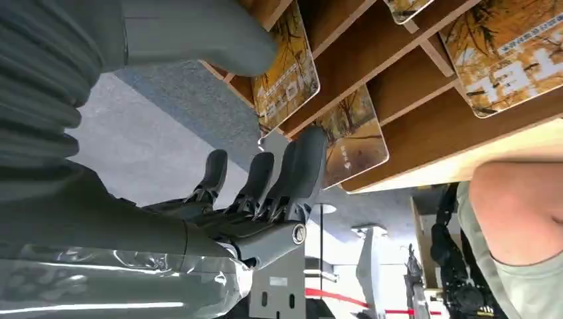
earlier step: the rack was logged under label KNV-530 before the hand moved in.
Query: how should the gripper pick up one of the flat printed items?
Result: pinch it gently by the edge, without bending it
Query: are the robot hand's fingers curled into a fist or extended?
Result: mostly extended
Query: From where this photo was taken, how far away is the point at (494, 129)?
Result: About 5.2 inches.
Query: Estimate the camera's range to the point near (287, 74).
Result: Roughly 6.2 inches from the viewpoint.
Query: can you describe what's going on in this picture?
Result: a dark robotic hand is reaching near a wooden rack with compartments that hold flat, yellow-brown printed items. part of a person's bare skin and light clothing shows at the right, with a grey floor and some blurry equipment behind.
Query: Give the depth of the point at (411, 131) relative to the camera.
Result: 6.7 inches, roughly.
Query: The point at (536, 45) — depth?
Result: It's roughly 4.1 inches from the lens.
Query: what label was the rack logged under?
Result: the rack was logged under label KNV-530.
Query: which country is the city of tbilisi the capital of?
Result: tbilisi is the capital of georgia.
